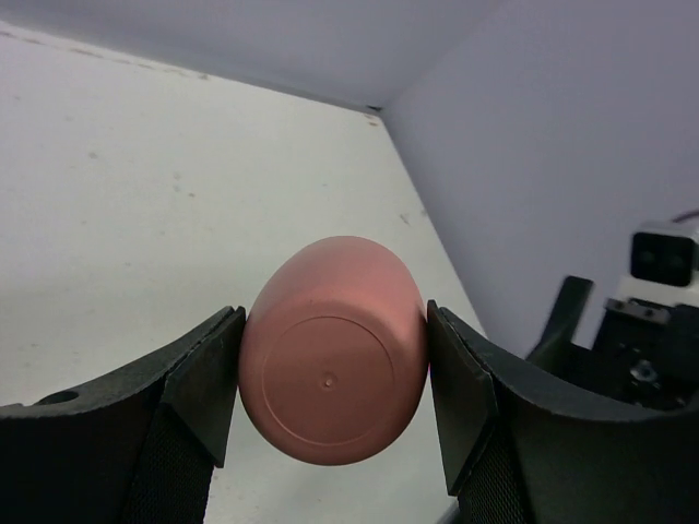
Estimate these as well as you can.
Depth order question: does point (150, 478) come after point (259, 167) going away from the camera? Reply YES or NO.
NO
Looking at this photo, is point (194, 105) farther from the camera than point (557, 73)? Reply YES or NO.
NO
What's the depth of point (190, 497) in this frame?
I'd estimate 11.1 cm.
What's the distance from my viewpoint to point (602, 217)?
Around 75.1 cm.
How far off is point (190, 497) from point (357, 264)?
roughly 8.1 cm
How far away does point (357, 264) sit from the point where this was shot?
Maybe 14.2 cm.
